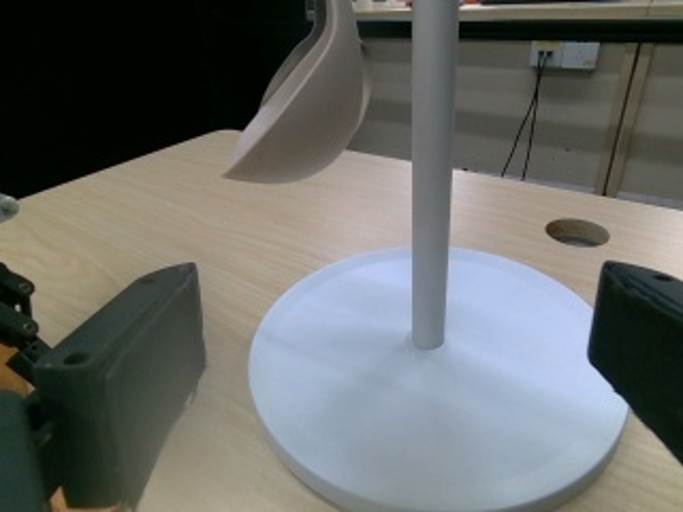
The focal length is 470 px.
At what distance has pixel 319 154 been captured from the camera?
165mm

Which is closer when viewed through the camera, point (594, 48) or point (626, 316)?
point (626, 316)

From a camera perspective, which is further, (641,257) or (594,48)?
(594,48)

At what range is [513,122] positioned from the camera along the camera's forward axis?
1.42 meters

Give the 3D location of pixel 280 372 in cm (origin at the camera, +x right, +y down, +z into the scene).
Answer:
(-3.3, 6.4, 25.6)

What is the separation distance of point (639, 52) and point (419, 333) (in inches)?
50.58

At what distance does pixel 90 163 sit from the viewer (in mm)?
1406

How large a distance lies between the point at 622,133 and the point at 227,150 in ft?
3.75

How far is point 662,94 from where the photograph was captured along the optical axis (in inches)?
46.37

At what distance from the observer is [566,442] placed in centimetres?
20.4

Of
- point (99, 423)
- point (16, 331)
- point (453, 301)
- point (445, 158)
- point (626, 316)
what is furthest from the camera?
point (453, 301)

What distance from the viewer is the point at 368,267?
1.119 feet

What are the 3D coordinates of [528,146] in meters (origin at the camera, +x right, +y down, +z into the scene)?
(0.586, -0.345, 1.436)

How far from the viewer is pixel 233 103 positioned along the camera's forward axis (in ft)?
5.18

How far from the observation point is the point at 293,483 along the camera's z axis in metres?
0.21

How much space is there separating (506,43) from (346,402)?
1382mm

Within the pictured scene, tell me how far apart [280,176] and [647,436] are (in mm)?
209

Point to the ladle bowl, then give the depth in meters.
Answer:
(308,105), 0.149 meters
